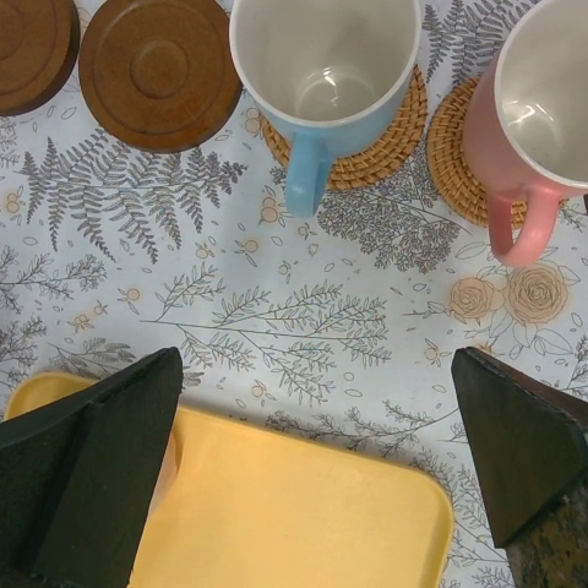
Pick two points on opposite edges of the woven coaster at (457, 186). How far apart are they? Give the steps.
Physical size ≈ 7.5 cm
Opposite edges: (450, 94), (459, 213)
Size in the image = √((459 − 450)² + (213 − 94)²) = 119 px
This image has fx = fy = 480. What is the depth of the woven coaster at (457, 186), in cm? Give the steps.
Distance = focal length × physical size ÷ size in the image = 480 × 7.5 ÷ 119 = 30.3 cm
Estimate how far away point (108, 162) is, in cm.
32.3
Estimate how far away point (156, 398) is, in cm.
12.5
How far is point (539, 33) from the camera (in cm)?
20.8
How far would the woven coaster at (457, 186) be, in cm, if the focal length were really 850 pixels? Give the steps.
Distance = focal length × physical size ÷ size in the image = 850 × 7.5 ÷ 119 = 53.6 cm
